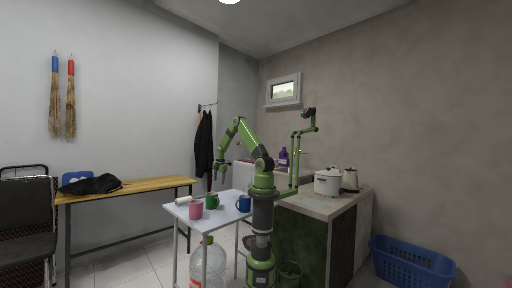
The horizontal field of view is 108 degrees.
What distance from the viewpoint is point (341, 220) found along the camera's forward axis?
1414 mm

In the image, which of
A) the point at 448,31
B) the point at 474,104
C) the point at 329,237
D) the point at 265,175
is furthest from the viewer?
the point at 448,31

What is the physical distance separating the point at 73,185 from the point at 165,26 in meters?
1.789

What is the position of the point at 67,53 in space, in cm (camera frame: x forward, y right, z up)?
(154.8, -156.9, 75.4)

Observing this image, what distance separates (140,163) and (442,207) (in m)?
2.907

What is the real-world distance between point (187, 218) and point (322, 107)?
2086 millimetres

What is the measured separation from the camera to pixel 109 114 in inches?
69.29

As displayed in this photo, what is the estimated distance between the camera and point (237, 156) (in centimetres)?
304.7

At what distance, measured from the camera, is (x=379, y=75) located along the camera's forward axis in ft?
6.532

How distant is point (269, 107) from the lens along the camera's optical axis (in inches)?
117.90

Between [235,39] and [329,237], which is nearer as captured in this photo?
[329,237]

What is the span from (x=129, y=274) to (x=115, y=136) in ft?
4.079

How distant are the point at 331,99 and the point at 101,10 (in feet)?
8.320

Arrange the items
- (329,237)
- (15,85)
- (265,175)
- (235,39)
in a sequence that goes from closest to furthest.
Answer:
(265,175) < (329,237) < (15,85) < (235,39)

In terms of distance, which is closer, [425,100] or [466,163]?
[466,163]

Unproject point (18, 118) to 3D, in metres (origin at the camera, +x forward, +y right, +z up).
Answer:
(1.387, -1.773, 0.190)

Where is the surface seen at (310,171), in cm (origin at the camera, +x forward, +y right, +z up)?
(236.9, 69.5, -35.1)

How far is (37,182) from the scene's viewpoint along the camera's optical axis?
1.400 meters

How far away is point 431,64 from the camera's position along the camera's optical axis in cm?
170.2

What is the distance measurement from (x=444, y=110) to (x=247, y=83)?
2443mm

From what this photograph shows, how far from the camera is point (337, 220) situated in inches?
53.48

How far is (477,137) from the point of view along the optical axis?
4.938ft

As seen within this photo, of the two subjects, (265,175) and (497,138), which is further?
(497,138)
